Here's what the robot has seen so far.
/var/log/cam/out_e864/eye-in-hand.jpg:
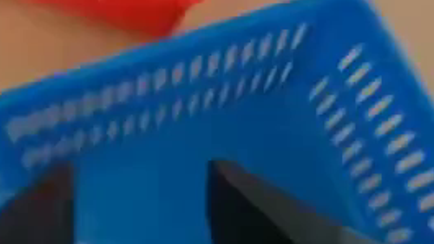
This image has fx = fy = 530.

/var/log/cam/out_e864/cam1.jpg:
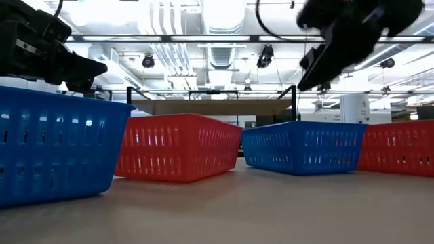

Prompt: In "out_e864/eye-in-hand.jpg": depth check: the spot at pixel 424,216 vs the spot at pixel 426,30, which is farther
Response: The spot at pixel 426,30.

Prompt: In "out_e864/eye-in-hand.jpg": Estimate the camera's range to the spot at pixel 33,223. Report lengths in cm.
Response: 7.3 centimetres.

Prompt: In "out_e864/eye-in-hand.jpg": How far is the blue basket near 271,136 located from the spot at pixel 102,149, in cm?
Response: 7.3 centimetres.

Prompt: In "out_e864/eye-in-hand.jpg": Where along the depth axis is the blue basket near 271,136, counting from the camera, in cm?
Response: 24.1 centimetres.

